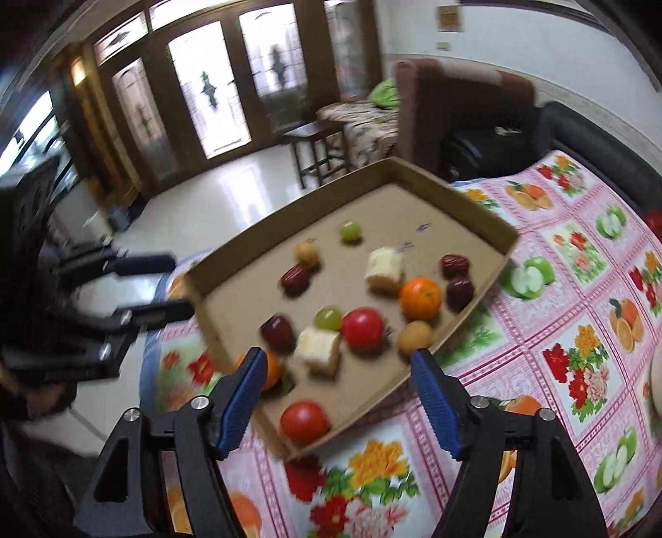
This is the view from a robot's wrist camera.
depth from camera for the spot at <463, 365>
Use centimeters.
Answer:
18.7 centimeters.
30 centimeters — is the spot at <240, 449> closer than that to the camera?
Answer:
Yes.
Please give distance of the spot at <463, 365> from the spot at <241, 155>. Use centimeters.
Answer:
317.9 centimeters.
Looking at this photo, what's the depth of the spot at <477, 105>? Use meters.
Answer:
0.949 meters.
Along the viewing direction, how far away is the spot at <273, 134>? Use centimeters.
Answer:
257.9 centimeters.
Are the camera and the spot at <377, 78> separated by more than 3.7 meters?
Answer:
No.
